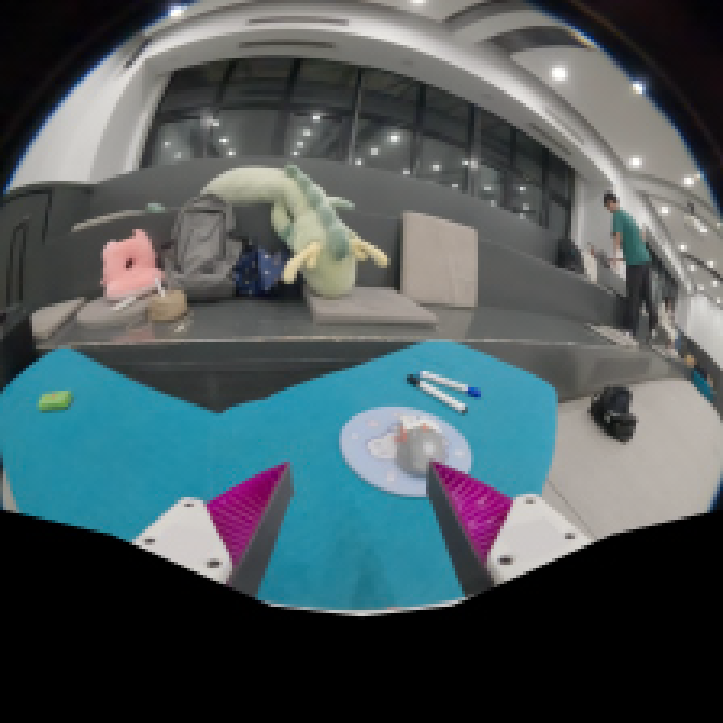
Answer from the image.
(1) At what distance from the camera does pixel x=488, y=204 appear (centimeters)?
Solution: 191.9 cm
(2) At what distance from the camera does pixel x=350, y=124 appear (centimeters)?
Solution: 200.3 cm
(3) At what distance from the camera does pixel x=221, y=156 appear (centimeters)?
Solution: 186.9 cm
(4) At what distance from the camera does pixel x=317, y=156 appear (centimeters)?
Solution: 217.6 cm
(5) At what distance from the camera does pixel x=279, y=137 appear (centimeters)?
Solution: 197.0 cm
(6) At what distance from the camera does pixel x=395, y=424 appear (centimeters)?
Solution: 44.5 cm
